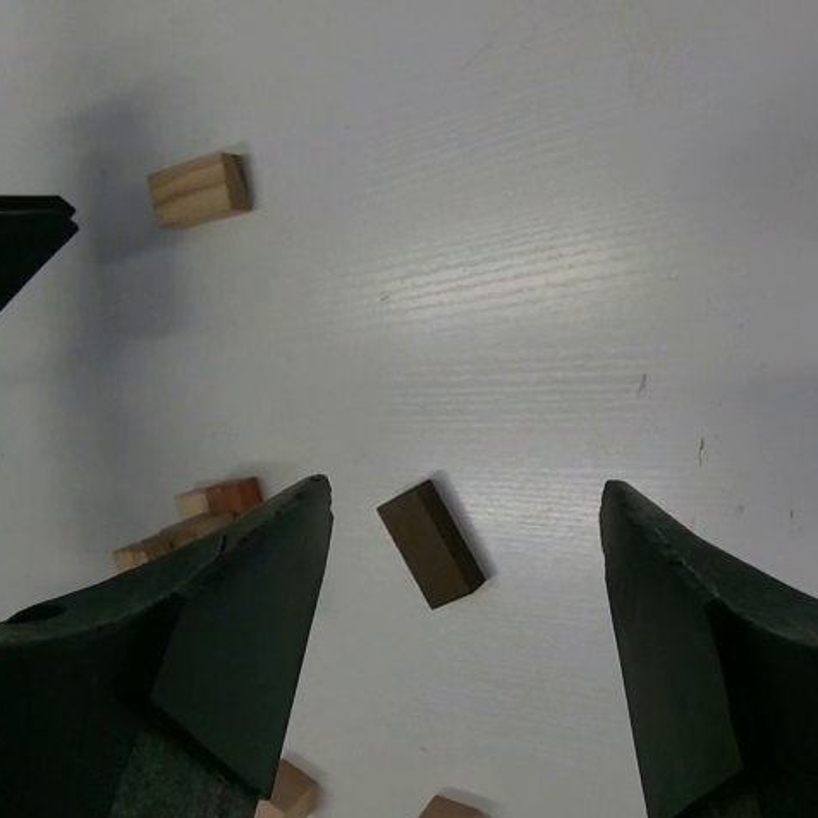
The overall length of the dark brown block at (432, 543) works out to 6.0 cm.
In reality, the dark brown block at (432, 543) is 3.3 cm wide.
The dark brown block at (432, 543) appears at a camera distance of 33.6 cm.
